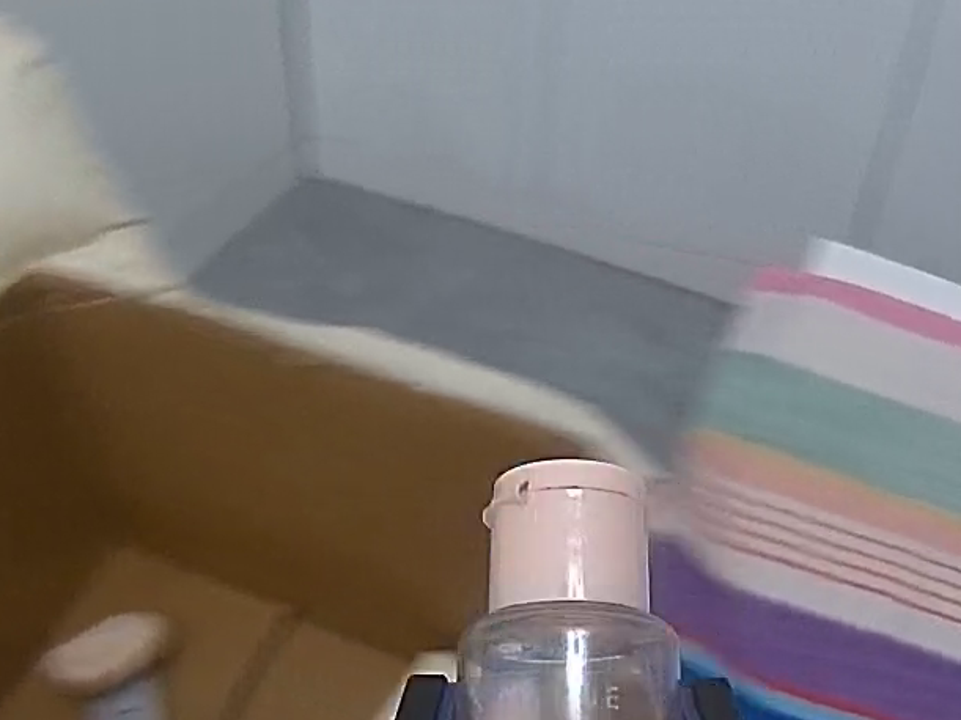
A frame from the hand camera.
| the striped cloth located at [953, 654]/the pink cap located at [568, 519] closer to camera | pink cap |
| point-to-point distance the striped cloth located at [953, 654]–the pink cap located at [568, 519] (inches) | 18 |
